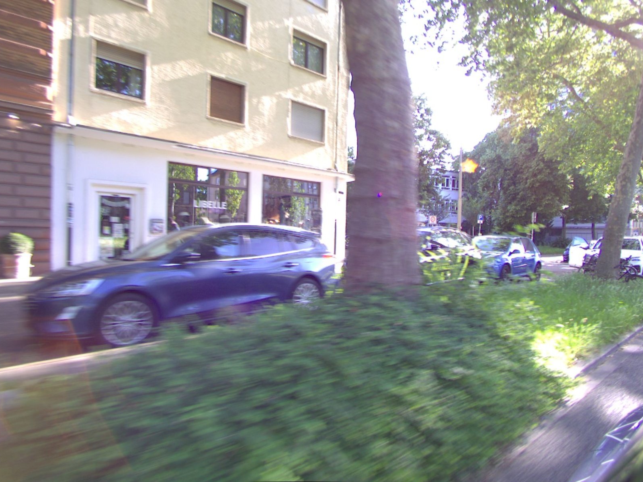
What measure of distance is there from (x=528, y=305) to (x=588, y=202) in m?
55.0

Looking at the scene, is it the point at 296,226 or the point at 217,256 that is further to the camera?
the point at 296,226

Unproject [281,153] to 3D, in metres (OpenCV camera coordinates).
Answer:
(-1.65, -3.45, 16.19)

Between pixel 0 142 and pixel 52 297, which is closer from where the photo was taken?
pixel 52 297

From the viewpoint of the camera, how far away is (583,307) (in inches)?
267

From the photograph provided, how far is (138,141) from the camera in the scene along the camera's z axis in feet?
39.0

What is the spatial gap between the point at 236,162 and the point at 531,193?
3466 cm

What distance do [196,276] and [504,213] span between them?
42.0 metres

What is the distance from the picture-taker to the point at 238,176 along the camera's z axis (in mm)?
20098

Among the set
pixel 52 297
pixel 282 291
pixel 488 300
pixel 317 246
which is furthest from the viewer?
pixel 488 300

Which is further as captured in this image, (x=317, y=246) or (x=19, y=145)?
(x=19, y=145)

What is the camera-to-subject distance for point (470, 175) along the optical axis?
62.5 metres

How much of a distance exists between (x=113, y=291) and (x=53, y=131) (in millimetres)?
8934

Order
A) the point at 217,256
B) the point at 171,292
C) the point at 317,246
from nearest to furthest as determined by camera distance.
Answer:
the point at 171,292 < the point at 217,256 < the point at 317,246

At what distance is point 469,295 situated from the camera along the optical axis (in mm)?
8093

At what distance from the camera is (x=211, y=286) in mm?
5121

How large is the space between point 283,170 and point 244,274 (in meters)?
11.3

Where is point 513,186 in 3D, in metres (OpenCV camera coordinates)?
(18.85, -5.21, 40.47)

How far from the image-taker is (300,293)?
6145 mm

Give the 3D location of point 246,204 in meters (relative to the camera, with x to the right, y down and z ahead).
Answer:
(-2.95, -1.37, 15.44)

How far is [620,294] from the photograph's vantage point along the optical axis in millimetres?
8827

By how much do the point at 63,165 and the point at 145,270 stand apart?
334 inches

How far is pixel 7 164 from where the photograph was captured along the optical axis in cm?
989
